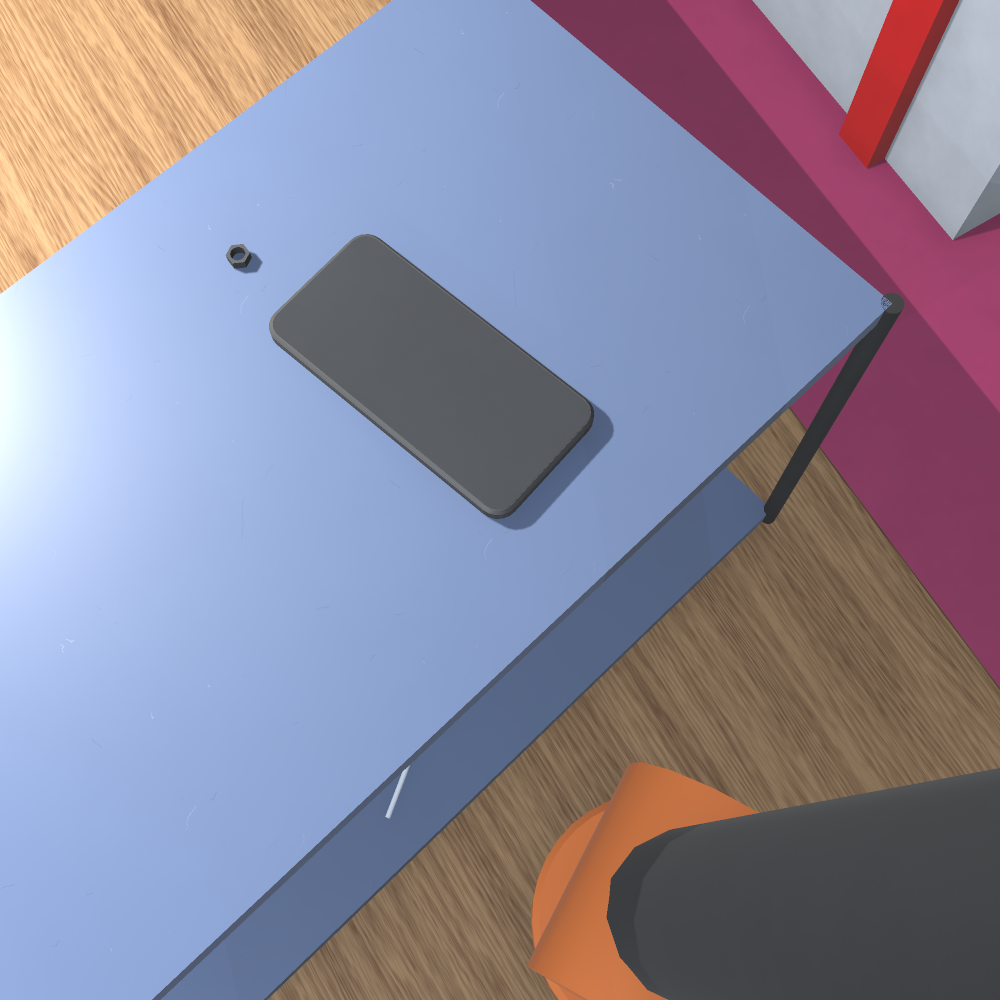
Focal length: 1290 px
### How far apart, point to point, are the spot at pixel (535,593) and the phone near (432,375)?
They're about 107 millimeters apart.

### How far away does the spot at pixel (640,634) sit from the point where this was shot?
It's about 818 millimeters away.

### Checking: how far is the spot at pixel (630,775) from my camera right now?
681 millimeters from the camera.

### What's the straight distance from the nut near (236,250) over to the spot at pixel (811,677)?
Close to 456 millimeters.

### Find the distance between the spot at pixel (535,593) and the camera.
It's roughly 538 millimeters from the lens.

